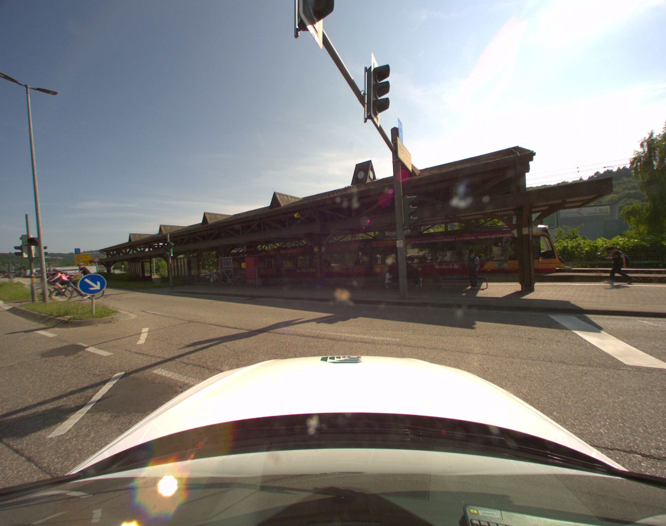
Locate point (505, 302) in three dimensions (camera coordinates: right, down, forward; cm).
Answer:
(520, 125, 775)

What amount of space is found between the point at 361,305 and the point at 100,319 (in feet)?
25.6

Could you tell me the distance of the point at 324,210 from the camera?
14.7m

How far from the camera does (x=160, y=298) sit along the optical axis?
13.1m

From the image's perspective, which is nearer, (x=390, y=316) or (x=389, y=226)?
(x=390, y=316)

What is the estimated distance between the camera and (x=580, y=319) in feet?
19.0

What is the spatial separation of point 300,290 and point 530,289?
401 inches

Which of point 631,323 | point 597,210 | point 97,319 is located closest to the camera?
point 631,323

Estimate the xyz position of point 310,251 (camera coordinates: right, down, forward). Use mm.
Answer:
(-2781, -1023, 25395)

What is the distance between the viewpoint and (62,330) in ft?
21.5

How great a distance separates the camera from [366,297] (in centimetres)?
962

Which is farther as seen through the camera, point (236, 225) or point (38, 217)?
point (236, 225)

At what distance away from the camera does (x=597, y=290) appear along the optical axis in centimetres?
901

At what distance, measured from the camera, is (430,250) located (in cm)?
1903

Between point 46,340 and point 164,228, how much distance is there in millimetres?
28364

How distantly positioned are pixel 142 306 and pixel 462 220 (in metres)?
14.7

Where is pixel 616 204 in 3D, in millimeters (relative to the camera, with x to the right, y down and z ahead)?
(50112, -10102, 44733)

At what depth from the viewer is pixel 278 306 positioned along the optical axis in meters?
9.15

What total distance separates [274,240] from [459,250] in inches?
517

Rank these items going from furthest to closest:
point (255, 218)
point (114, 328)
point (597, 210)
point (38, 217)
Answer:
1. point (597, 210)
2. point (255, 218)
3. point (38, 217)
4. point (114, 328)

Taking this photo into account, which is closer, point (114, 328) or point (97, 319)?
point (114, 328)

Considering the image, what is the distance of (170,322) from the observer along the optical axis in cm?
696

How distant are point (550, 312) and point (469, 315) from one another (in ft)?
6.68
